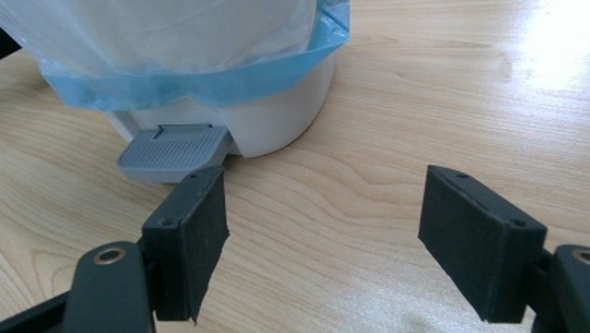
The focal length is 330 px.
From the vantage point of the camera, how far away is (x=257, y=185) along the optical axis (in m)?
0.204

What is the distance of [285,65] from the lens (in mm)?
163

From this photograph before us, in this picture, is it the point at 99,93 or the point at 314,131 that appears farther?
the point at 314,131

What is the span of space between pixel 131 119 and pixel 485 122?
223mm

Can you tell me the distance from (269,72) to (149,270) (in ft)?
0.394

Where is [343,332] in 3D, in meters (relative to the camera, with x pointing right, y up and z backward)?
(0.020, -0.070, -0.137)

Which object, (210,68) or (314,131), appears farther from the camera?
(314,131)

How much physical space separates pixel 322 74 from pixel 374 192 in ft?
0.287

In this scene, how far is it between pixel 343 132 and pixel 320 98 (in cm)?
3.0

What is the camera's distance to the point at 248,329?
14.6cm

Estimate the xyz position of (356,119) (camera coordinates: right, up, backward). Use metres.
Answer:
(0.042, 0.033, -0.226)

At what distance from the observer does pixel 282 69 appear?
16.4cm

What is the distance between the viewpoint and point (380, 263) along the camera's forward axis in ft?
0.506

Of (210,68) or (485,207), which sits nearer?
(485,207)

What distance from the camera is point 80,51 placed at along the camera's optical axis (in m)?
0.158

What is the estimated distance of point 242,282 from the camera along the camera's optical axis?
162 millimetres

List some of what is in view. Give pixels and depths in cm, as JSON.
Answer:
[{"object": "white pedal bin", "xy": [203, 57], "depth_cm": 15.0}]

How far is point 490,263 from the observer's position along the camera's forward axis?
7.1cm
